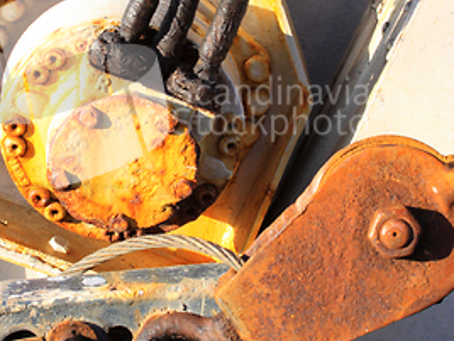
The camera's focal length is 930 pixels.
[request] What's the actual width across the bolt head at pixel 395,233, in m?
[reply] 0.049
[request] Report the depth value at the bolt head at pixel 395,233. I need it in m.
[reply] 0.923
